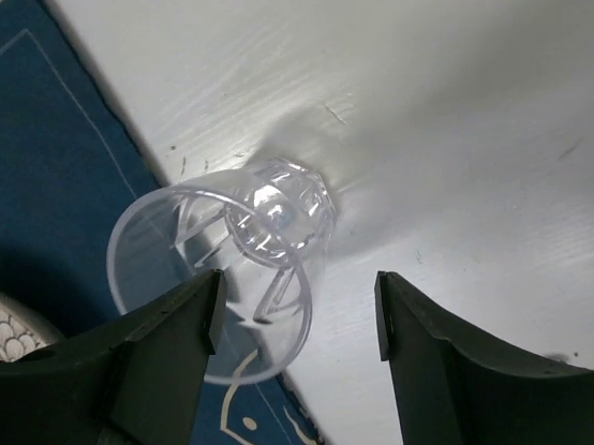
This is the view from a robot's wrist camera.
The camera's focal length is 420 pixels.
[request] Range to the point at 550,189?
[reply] 19 centimeters
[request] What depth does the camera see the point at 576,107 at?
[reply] 18 centimeters
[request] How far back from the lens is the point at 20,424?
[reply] 6 centimeters
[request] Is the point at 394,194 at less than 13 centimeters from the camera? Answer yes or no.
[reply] no
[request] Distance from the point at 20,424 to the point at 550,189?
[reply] 21 centimeters
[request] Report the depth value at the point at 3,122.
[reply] 27 centimeters
